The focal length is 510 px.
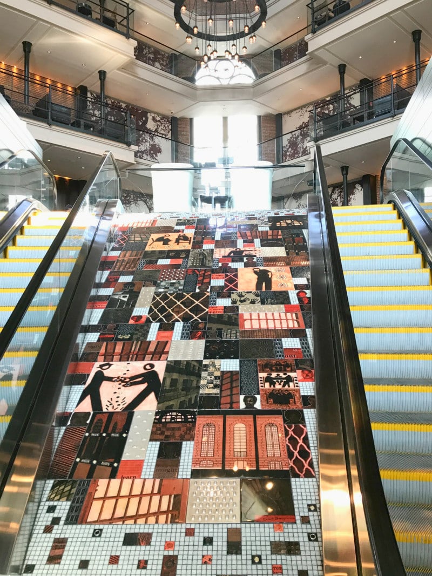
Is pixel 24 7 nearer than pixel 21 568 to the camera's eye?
No

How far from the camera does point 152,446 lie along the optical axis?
2.86m

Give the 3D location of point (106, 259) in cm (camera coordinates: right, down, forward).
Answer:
(-111, -29, 514)

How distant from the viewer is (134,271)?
4.96 m

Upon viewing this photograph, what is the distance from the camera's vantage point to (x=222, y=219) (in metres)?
6.47

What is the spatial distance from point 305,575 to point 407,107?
18.6 feet

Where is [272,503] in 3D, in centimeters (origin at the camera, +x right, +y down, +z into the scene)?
(28, 105, 247)

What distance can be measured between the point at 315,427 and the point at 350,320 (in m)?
0.82

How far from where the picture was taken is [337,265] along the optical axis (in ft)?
9.33

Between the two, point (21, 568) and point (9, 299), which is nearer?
point (21, 568)

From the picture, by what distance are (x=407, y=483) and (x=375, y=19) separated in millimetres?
12022

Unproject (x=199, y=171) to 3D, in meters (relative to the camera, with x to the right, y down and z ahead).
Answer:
(-0.31, -2.16, 9.40)

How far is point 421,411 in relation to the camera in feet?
9.54

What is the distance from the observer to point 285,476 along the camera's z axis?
2.58m

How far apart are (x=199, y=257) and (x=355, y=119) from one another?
493 inches

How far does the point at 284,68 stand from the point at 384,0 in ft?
13.8

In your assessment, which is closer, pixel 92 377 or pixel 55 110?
pixel 92 377

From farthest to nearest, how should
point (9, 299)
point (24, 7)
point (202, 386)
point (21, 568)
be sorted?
1. point (24, 7)
2. point (9, 299)
3. point (202, 386)
4. point (21, 568)

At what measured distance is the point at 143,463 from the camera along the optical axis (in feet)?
8.98

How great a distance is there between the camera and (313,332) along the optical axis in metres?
3.38

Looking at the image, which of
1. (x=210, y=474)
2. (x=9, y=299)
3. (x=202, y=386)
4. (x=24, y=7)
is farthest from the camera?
(x=24, y=7)

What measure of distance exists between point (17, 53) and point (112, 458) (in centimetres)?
1392

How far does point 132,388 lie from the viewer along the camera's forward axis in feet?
10.9
